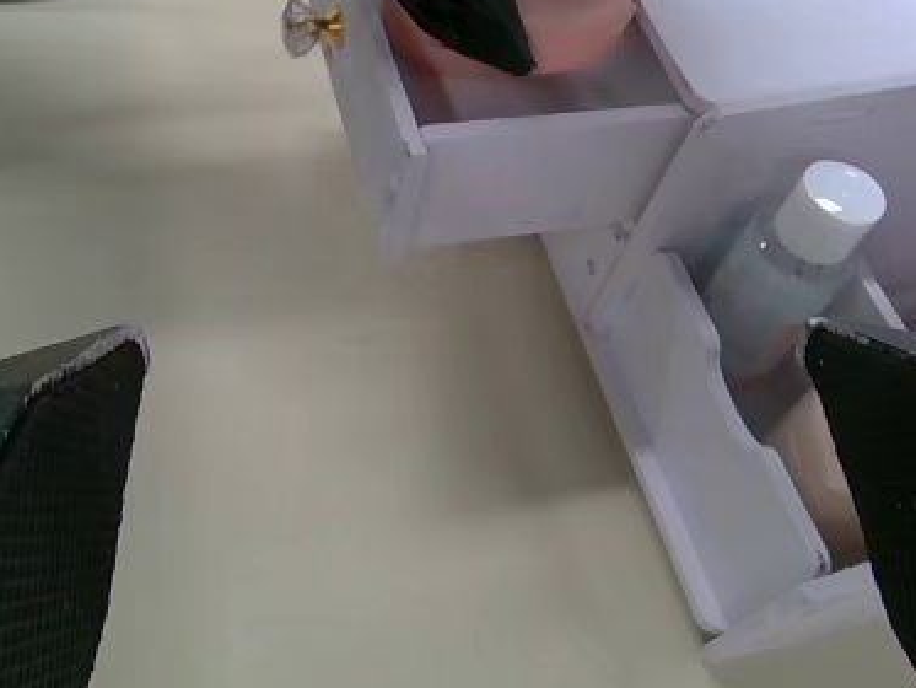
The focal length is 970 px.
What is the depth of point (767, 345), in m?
0.284
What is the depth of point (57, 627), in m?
0.075
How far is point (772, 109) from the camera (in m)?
0.255
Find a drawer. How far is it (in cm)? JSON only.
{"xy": [502, 158], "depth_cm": 25.0}
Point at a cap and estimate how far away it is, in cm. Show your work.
Position in the image: (836, 202)
Opposite edges: (793, 253), (862, 173)
Size in pixels = sqrt((862 - 793)^2 + (253 - 173)^2) = 106 px
Physical size ≈ 2.8 cm
Depth = focal length * physical size / size in pixels = 970 * 2.8 / 106 = 25.6 cm
